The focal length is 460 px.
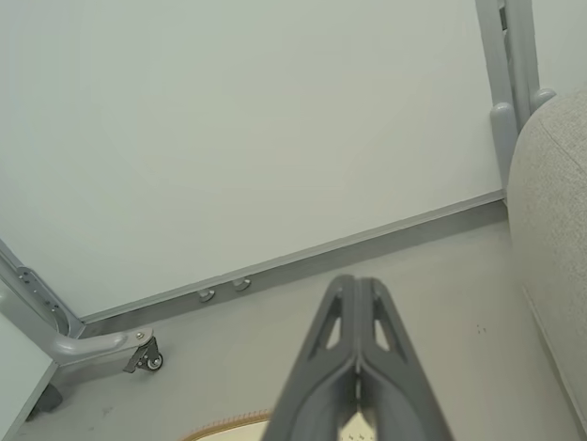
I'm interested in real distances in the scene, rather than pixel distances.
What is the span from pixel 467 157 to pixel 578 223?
17.92 inches

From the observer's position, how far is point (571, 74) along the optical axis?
67.4 centimetres

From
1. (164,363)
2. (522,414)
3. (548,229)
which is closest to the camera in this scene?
(548,229)

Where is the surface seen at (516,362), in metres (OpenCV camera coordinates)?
(0.294, 0.187, 0.571)

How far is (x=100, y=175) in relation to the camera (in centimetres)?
83.8

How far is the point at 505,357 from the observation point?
58.5cm

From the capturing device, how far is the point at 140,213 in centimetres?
87.3

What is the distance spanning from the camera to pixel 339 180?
80.6cm

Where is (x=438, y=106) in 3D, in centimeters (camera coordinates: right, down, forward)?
(23.1, -18.1, 72.5)

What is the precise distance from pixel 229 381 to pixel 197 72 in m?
0.501

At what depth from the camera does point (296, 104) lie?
0.745m

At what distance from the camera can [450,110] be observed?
2.383 feet

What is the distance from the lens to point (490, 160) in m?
0.760

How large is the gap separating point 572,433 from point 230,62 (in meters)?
0.672

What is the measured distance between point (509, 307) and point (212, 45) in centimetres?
58.7

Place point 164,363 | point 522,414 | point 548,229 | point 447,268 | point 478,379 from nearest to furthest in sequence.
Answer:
point 548,229 → point 522,414 → point 478,379 → point 447,268 → point 164,363

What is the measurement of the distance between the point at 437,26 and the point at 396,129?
0.161 metres

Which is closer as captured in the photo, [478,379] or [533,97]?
[478,379]

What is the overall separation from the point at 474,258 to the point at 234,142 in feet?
1.489

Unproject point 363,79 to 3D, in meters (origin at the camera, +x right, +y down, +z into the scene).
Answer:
(0.110, -0.216, 0.716)

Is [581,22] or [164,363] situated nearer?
[581,22]

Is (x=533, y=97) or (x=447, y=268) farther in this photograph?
(x=447, y=268)

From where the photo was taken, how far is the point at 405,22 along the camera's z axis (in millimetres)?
669
